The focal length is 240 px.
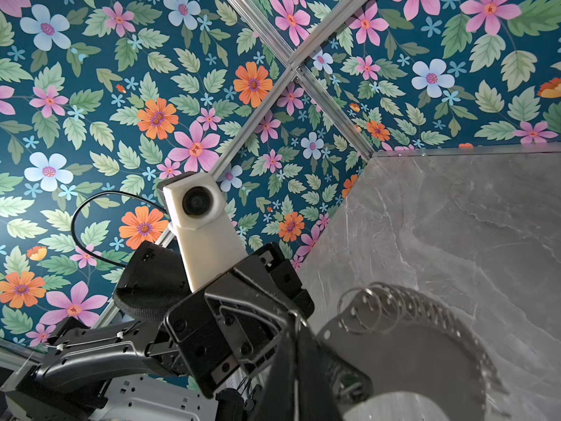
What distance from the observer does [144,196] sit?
68.1cm

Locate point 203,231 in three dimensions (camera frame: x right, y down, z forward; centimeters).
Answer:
(-5.8, 1.5, 18.4)

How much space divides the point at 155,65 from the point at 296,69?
0.396m

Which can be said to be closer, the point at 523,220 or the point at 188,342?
the point at 188,342

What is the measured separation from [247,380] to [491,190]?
0.714m

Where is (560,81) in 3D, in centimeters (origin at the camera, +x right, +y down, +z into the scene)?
(43.2, -18.6, 32.7)

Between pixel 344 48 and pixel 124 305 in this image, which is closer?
pixel 124 305

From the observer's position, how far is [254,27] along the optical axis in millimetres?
689

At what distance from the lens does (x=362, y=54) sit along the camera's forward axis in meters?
0.543

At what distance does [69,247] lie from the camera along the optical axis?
64.9 centimetres

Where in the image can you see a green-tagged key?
[346, 381]

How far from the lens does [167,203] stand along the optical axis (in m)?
0.176

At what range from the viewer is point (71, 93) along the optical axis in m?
0.599

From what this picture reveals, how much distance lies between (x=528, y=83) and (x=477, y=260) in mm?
290

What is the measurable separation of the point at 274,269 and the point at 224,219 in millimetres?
62

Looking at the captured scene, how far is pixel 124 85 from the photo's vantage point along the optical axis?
626 millimetres

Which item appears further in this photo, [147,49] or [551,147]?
[147,49]

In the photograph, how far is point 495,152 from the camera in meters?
0.469

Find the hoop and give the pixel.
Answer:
(416, 346)
